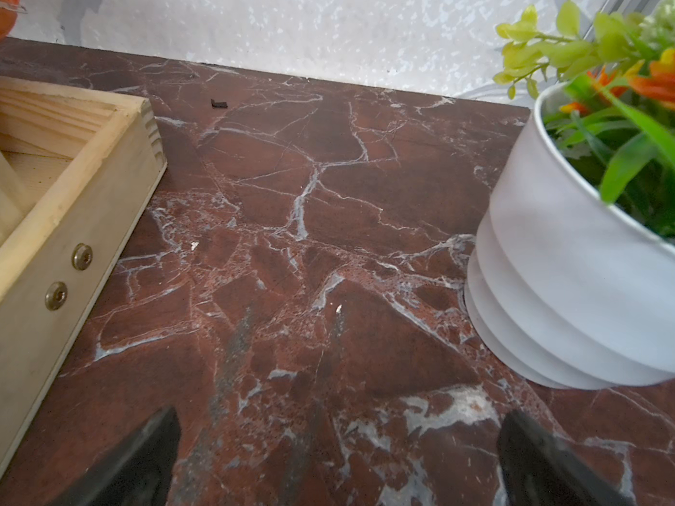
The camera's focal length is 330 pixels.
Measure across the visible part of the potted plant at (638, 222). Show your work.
Actual size ≈ 16.6 cm
Opposite edges: (638, 14), (638, 384)
Size in pixels = 384 - 14 = 370 px
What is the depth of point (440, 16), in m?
0.375
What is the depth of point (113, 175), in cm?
18.8
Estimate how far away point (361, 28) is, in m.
0.380
